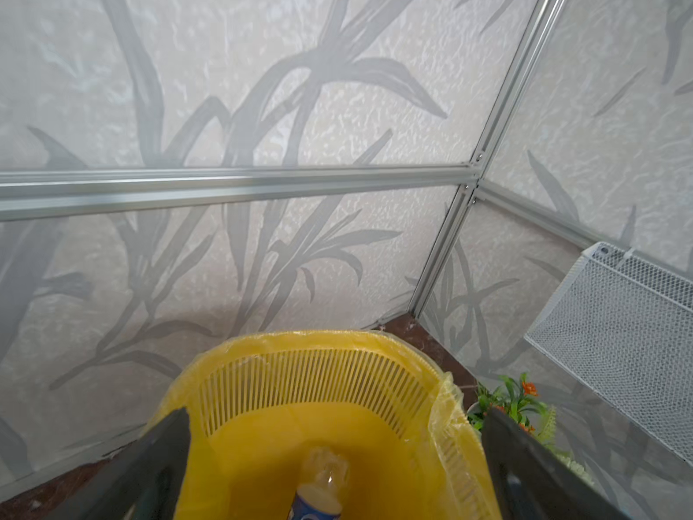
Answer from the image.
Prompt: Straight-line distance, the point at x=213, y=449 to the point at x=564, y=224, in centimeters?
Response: Just about 63.0 cm.

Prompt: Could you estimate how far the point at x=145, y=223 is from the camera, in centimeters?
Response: I'd say 32.8 cm.

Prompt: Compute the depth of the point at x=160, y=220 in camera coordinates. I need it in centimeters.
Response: Looks like 33.7 cm.

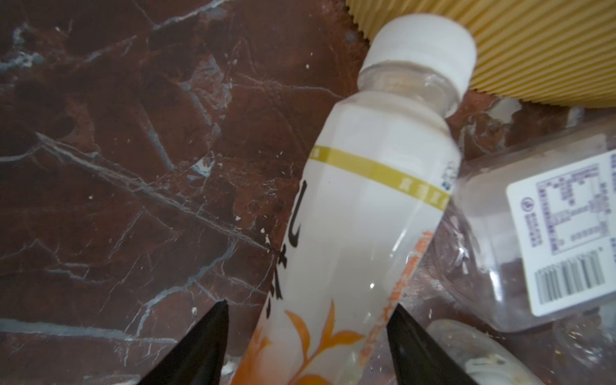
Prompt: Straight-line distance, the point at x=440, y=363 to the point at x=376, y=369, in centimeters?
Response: Just about 8.9 cm.

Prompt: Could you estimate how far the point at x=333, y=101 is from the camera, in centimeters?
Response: I'd say 11.9 cm.

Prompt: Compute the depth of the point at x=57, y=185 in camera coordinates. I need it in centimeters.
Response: Looks like 12.1 cm.

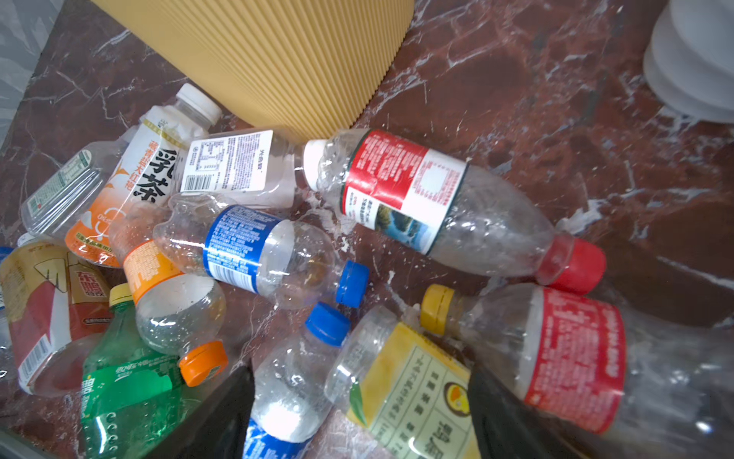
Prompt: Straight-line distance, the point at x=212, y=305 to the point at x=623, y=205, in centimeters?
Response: Just about 31.6 cm.

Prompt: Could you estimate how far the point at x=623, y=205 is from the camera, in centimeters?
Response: I'd say 17.5 cm.

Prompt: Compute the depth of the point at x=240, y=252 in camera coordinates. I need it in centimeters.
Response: Looks like 17.6 cm.

